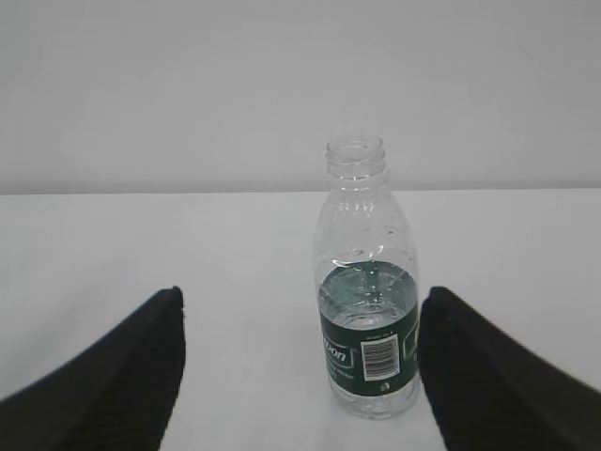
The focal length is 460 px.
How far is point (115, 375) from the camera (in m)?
0.080
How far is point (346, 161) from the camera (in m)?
0.221
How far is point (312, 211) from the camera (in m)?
0.526
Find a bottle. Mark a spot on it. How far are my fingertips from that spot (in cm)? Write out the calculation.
Where the fingertips would meet: pixel (298, 305), depth ≈ 12.1 cm
Bottle: pixel (363, 249), depth ≈ 23.9 cm
Forward = object depth − fingertip depth = 23.9 − 12.1 = 11.8 cm
Right of the fingertips ≈ 3.3 cm
Down from the fingertips ≈ -0.4 cm
Straight-line distance = √(forward² + right² + down²) = √(11.8² + 3.3² + (-0.4)²) = 12.3 cm
